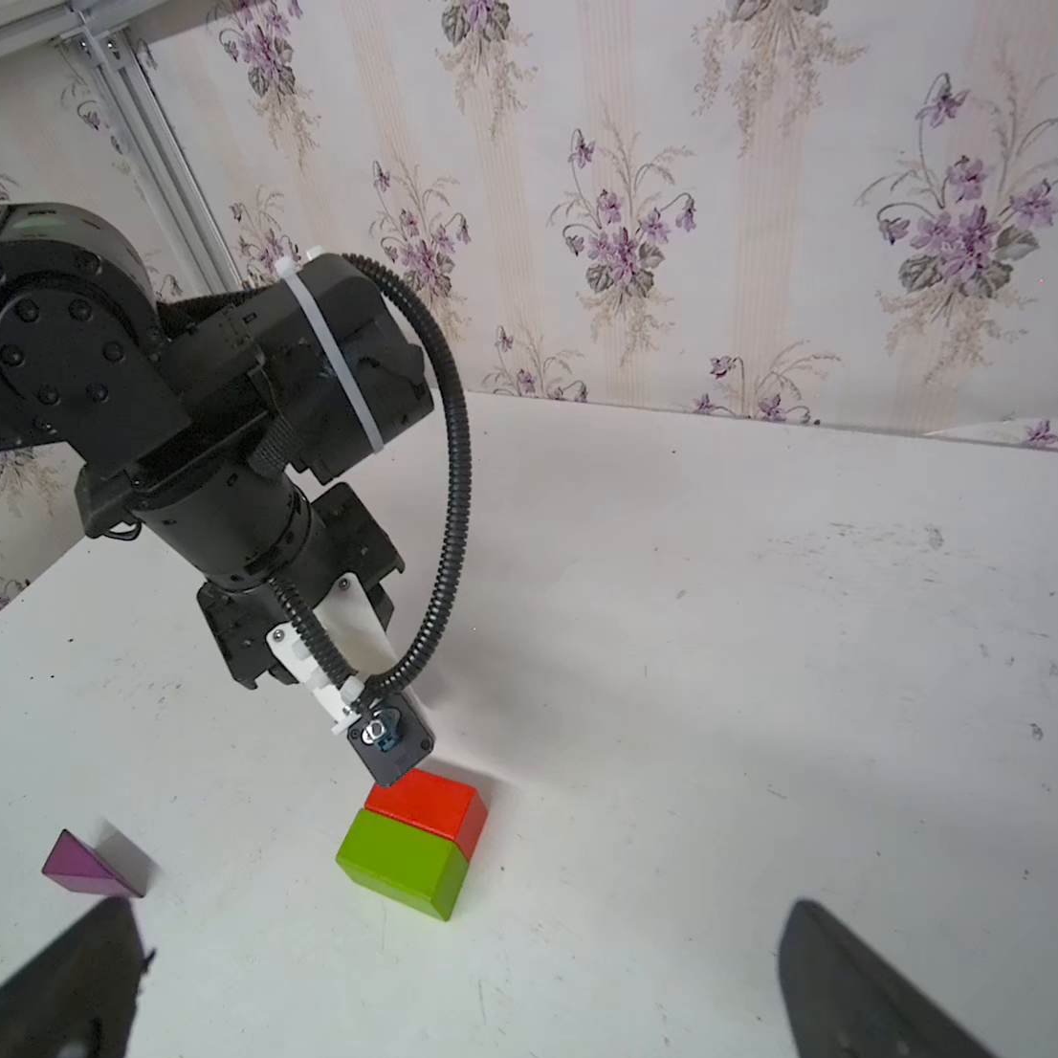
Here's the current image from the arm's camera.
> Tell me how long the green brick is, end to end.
Approx. 6.6 cm
